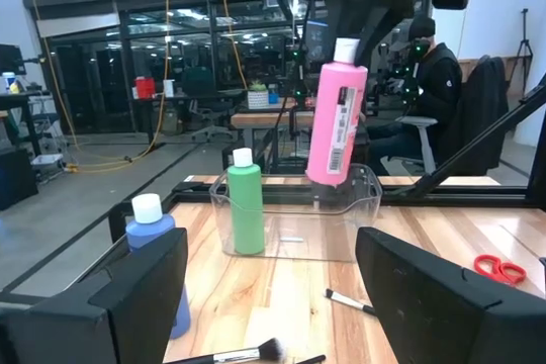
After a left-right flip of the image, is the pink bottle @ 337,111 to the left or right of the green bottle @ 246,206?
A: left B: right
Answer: A
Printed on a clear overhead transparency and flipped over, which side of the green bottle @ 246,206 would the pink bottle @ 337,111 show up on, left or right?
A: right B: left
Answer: B
